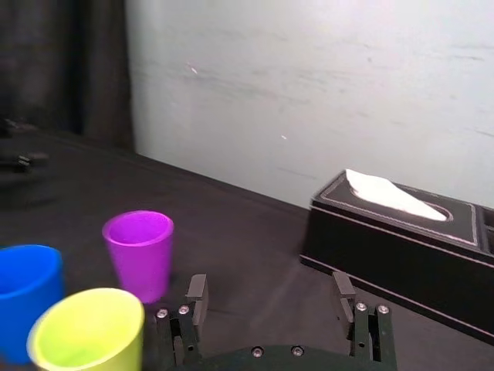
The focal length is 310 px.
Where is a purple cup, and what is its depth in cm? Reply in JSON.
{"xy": [140, 252], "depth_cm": 27.9}
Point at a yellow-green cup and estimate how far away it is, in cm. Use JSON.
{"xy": [89, 331], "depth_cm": 22.0}
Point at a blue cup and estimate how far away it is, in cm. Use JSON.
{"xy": [28, 298], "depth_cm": 22.0}
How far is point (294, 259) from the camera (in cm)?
40.7
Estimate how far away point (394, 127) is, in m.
0.657
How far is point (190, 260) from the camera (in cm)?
38.9
